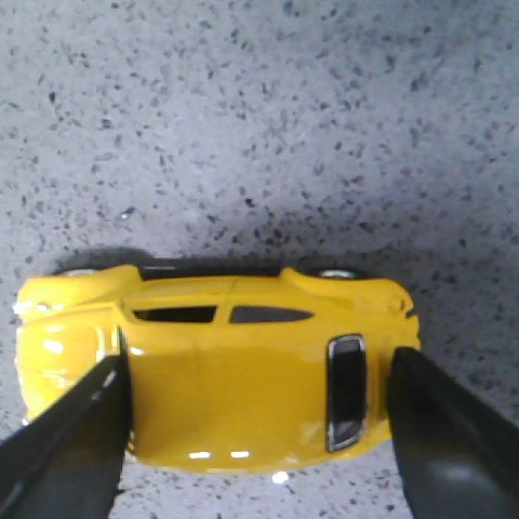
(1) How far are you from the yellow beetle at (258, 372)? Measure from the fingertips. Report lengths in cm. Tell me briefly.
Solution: 1.0cm.
